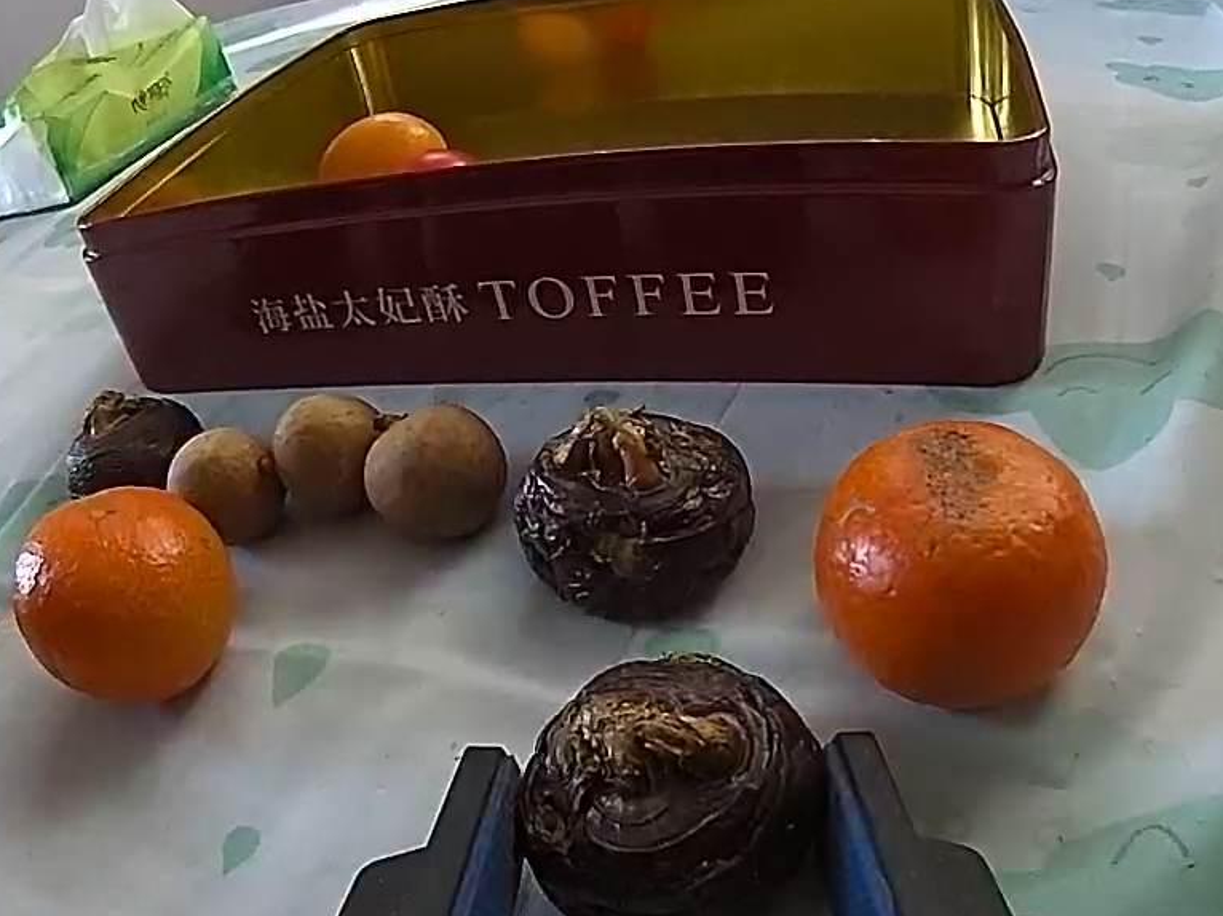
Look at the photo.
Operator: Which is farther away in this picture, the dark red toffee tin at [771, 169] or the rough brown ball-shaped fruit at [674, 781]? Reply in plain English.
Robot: Looking at the dark red toffee tin at [771, 169] and the rough brown ball-shaped fruit at [674, 781], the one further back is the dark red toffee tin.
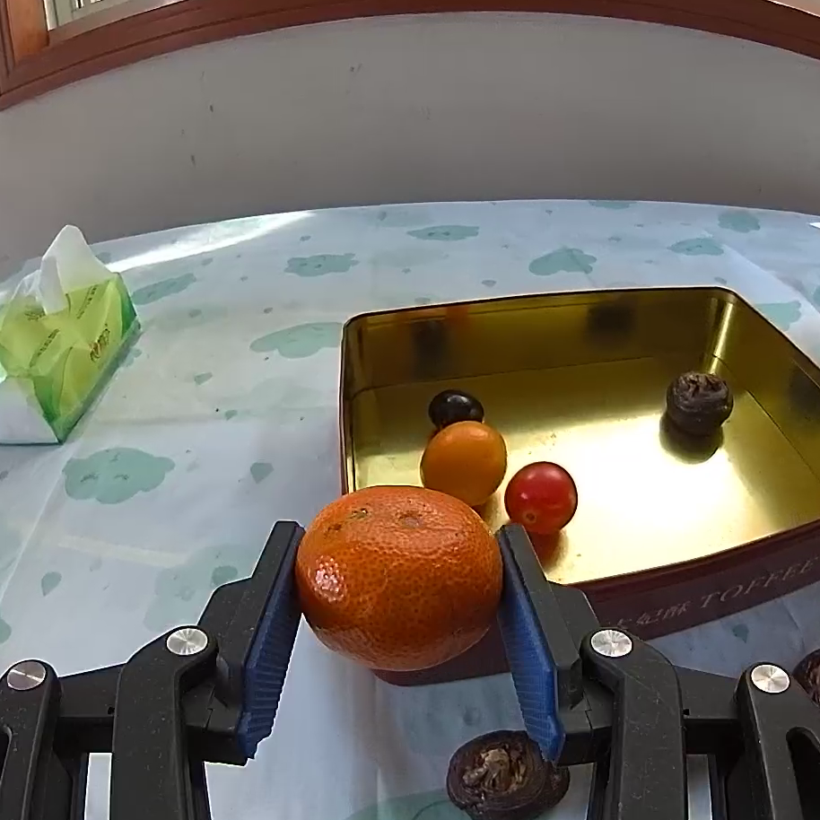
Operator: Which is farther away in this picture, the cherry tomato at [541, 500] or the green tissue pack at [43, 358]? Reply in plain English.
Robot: Looking at the cherry tomato at [541, 500] and the green tissue pack at [43, 358], the one further back is the green tissue pack.
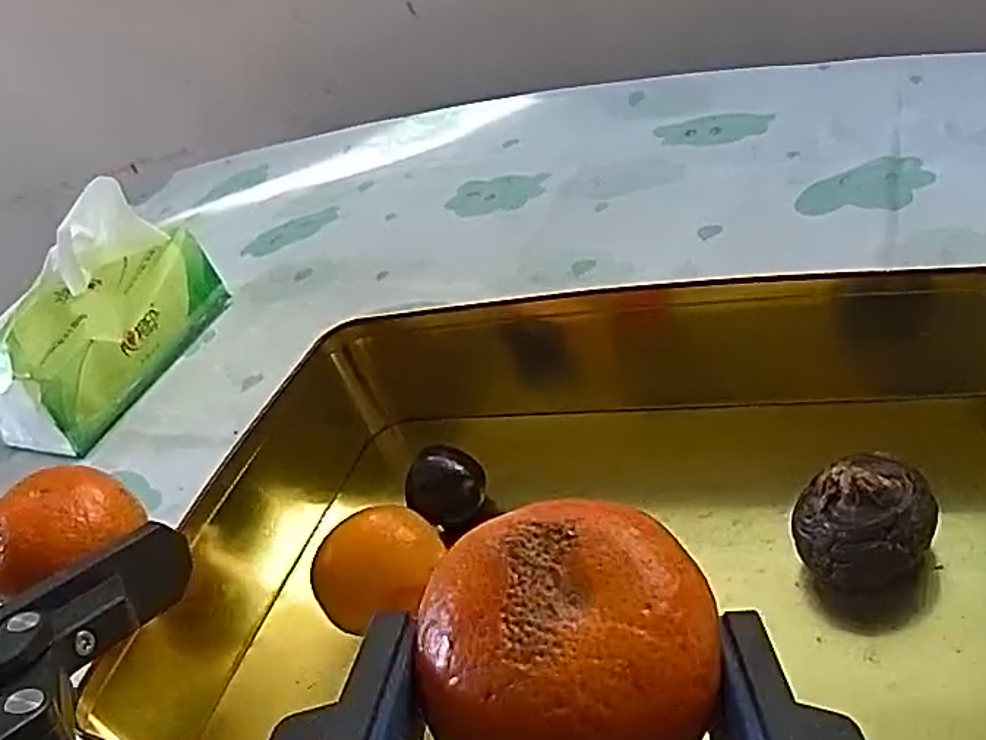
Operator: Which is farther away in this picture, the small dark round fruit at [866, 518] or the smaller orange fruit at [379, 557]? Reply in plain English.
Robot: Looking at the small dark round fruit at [866, 518] and the smaller orange fruit at [379, 557], the one further back is the smaller orange fruit.
